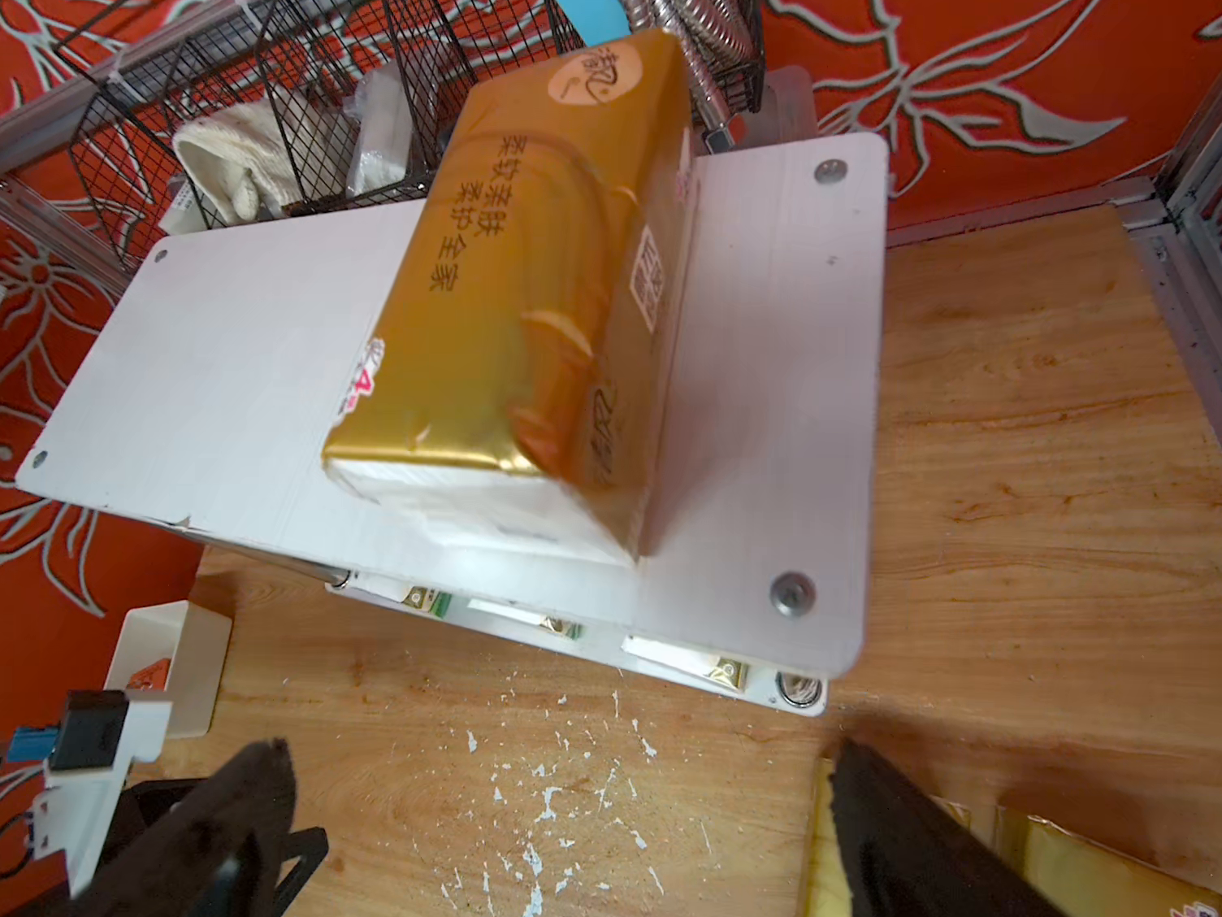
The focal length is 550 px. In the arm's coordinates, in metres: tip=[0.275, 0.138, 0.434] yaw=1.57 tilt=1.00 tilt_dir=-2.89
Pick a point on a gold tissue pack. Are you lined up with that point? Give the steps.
Gold tissue pack: at (496, 431)
Going straight down, the gripper lands at: (759, 776)
Offset right in the image: about -0.019 m
Offset up in the image: about 0.068 m
Image right, in the arm's axes = (cos(yaw), sin(yaw)) = (cos(1.57), sin(1.57)) = (0.001, 1.000)
Image up, in the arm's axes = (-sin(yaw), cos(yaw)) = (-1.000, 0.001)
Move = offset right * image right + offset up * image up = -0.019 * (0.001, 1.000) + 0.068 * (-1.000, 0.001) = (-0.068, -0.019) m
Goal = tip + move = (0.275, 0.138) + (-0.068, -0.019) = (0.207, 0.119) m
Length of the move = sqrt((-0.068)^2 + (-0.019)^2) = 0.071 m
Lined up (within 0.02 m)? 0.071 >= 0.02, so no
